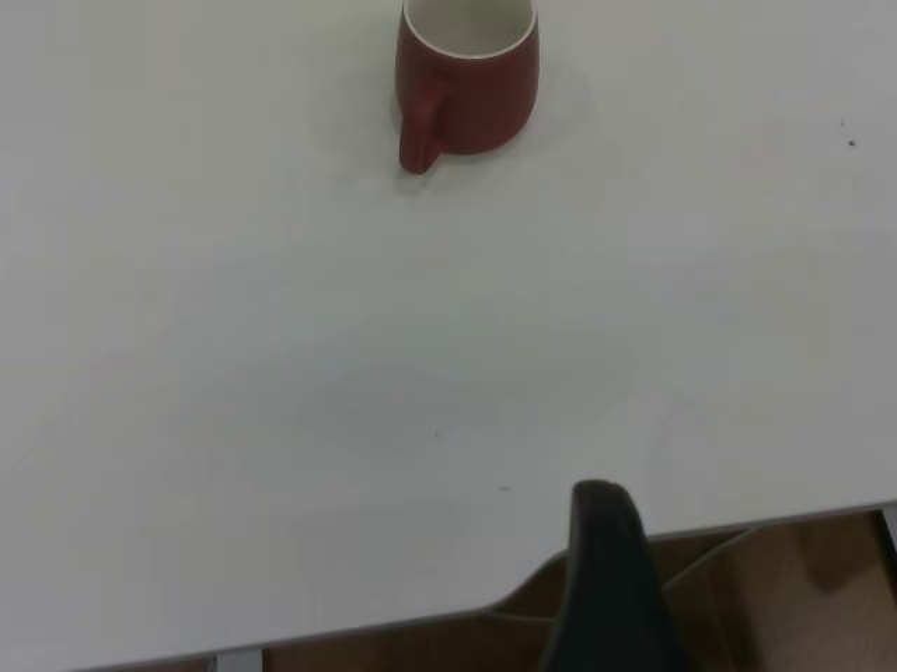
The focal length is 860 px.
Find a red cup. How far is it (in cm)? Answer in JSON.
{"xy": [470, 88], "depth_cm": 50.6}
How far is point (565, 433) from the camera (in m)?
0.485
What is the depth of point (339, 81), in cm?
58.6
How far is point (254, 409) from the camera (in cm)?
48.7
